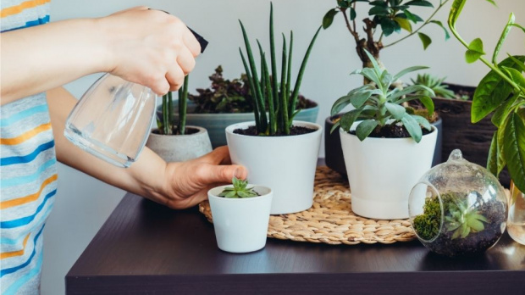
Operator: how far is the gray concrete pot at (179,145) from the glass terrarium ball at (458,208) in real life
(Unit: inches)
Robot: 21.4 inches
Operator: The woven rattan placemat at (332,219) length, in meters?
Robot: 0.322 meters
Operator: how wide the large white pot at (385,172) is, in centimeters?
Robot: 16.9 centimeters
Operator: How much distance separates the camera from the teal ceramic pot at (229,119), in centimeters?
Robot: 192.0 centimeters
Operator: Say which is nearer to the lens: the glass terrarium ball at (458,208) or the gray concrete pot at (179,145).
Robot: the glass terrarium ball
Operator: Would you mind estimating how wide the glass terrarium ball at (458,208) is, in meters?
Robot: 0.139 meters
